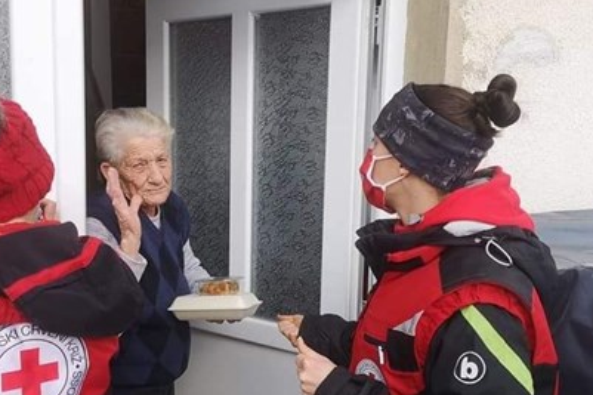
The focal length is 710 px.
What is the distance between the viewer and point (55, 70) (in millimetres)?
1704

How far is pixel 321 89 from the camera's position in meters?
2.41

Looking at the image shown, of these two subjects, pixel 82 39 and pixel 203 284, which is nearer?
pixel 82 39

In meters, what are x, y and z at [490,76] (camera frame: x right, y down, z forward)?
(0.60, -0.38, 2.29)

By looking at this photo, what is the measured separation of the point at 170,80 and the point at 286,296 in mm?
956

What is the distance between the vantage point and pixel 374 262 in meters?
1.51

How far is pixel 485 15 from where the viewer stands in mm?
2246

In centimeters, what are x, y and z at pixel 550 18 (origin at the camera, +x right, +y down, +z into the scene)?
(81, -57, 236)

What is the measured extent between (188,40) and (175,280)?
3.49 ft

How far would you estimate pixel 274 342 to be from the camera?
244 cm

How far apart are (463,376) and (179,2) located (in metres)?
1.99

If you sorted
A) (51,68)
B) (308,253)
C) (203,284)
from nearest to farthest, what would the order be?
(51,68) < (203,284) < (308,253)

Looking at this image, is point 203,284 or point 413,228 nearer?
point 413,228

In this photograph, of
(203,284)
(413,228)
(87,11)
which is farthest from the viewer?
(87,11)

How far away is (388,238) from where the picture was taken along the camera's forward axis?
1.41 meters

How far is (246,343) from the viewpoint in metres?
2.55

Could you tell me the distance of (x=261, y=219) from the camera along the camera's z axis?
2.60 meters

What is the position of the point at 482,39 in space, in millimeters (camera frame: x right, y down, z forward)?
(566, -481, 2248)

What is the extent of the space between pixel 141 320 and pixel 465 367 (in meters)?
1.08

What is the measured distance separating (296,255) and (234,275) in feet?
0.87

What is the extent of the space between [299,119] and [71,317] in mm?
1327

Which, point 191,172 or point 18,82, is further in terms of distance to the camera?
point 191,172

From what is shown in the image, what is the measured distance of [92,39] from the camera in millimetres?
3670
